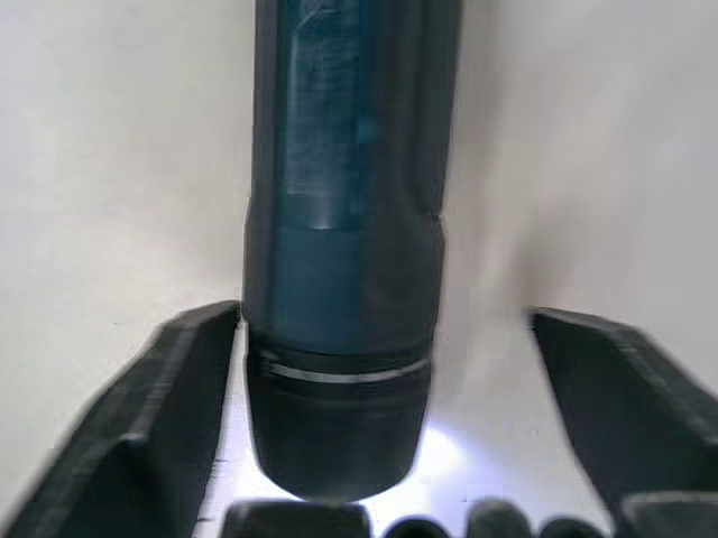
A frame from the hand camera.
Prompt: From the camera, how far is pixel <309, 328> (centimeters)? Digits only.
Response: 8

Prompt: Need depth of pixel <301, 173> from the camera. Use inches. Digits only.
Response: 3

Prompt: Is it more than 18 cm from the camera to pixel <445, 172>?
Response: no

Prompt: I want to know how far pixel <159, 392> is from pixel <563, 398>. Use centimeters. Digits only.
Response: 7

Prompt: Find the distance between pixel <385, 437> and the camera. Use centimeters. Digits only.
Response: 8

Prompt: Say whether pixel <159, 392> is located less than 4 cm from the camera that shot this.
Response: no

